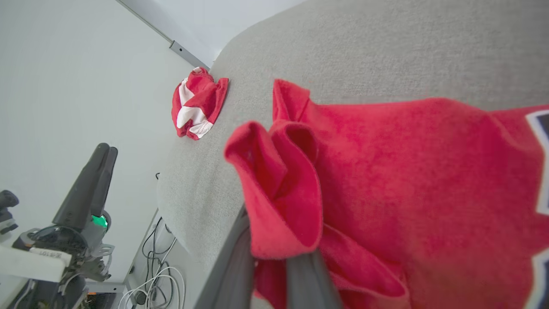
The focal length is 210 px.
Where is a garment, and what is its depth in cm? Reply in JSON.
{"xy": [199, 93], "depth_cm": 35.7}
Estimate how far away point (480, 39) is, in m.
0.148
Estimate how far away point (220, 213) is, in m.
0.258
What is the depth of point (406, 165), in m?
0.129
